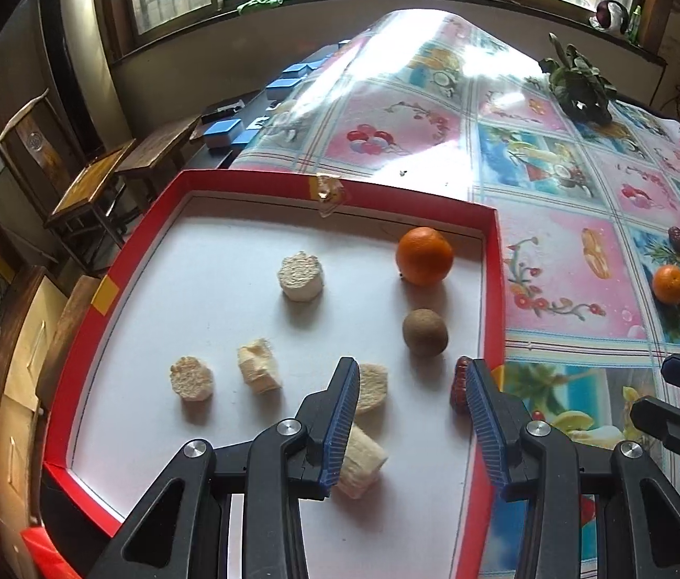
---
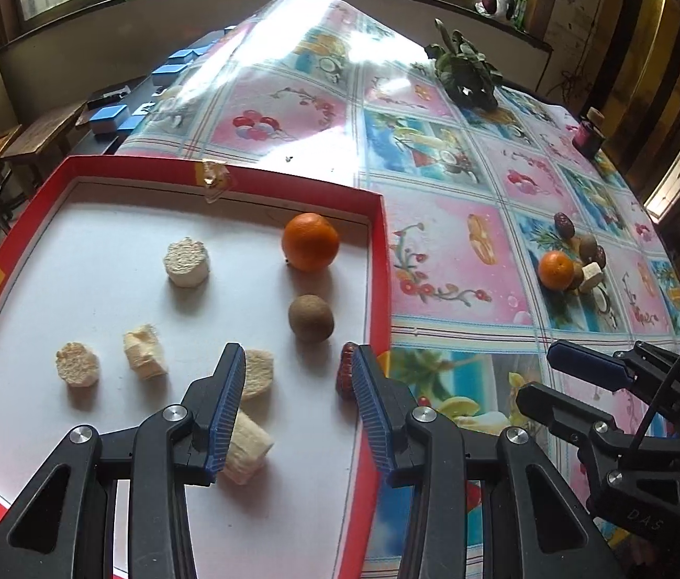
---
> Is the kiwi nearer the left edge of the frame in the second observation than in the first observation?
yes
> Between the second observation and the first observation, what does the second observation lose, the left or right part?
left
